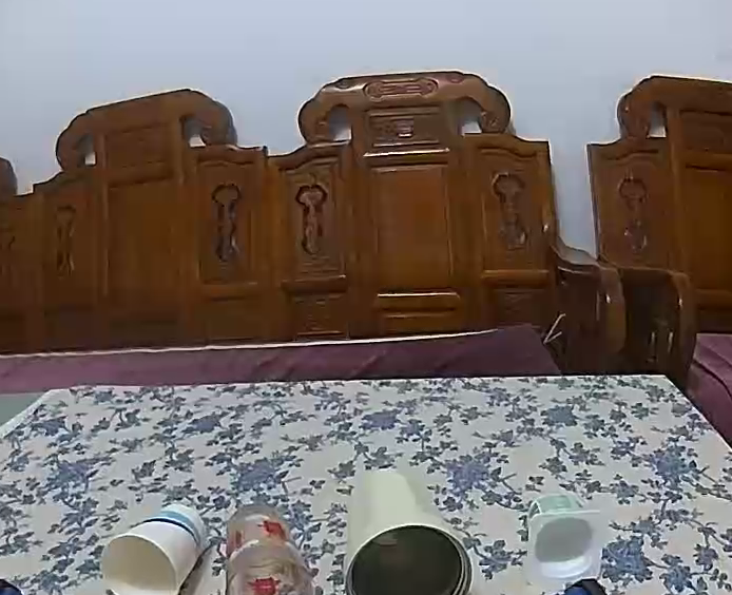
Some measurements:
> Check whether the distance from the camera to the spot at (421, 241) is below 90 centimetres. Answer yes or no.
no
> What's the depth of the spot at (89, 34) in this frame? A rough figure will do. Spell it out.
one hundred sixty-five centimetres
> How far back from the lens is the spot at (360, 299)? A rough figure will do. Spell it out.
one hundred sixty centimetres
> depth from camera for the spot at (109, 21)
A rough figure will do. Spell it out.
one hundred sixty-four centimetres
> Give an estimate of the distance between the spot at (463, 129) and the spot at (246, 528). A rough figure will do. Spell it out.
one hundred thirty-two centimetres
